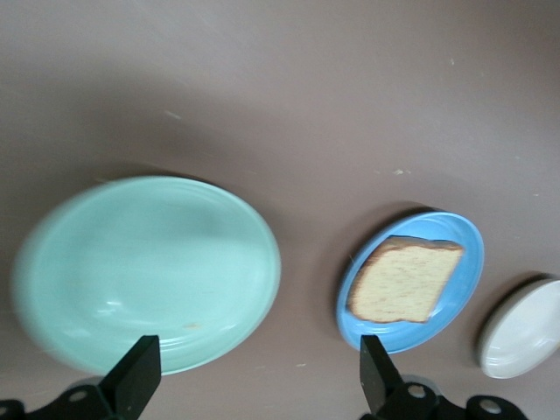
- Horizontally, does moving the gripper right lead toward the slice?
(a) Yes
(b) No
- a
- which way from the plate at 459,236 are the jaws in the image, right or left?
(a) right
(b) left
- b
